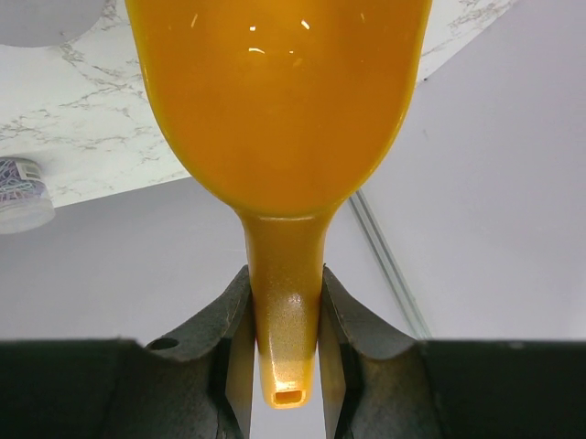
> Estimate the distance between the camera and the spot at [504, 206]. Use a full sentence.
The spot at [504, 206] appears at a camera distance of 57.2 centimetres.
> How far off is the spot at [526, 132] from the spot at [504, 206]? Use a full sentence.
The Euclidean distance from the spot at [504, 206] to the spot at [526, 132] measures 11.9 centimetres.
> Give me the depth of the spot at [370, 190]. Tell me briefly.
The spot at [370, 190] is at a depth of 79.0 centimetres.
> How far off is the spot at [244, 253] from the spot at [389, 43]? Use a full sentence.
The vector from the spot at [389, 43] to the spot at [244, 253] has a length of 59.2 centimetres.
